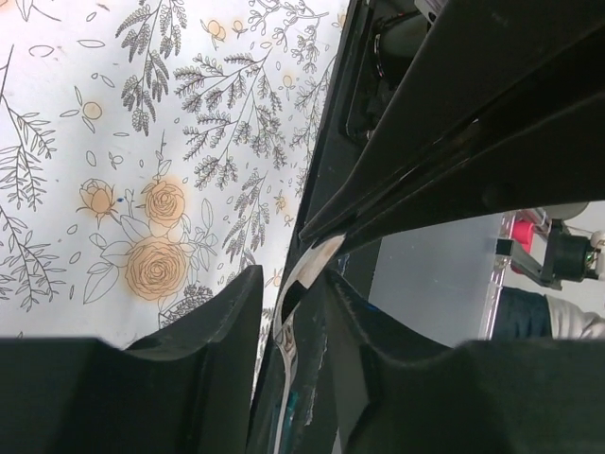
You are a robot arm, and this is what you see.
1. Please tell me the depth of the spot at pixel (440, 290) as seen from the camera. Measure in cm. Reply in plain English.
From where the picture was taken, the spot at pixel (440, 290) is about 51.9 centimetres away.
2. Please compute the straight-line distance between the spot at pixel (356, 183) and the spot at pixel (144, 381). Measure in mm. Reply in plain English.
The spot at pixel (356, 183) and the spot at pixel (144, 381) are 85 millimetres apart.
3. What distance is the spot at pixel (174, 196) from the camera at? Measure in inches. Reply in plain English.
From where the picture was taken, the spot at pixel (174, 196) is about 9.3 inches away.
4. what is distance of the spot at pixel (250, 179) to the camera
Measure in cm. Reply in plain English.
The spot at pixel (250, 179) is at a depth of 27.6 centimetres.
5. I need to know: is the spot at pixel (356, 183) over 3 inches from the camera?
Yes
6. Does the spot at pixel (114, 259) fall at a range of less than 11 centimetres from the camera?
No
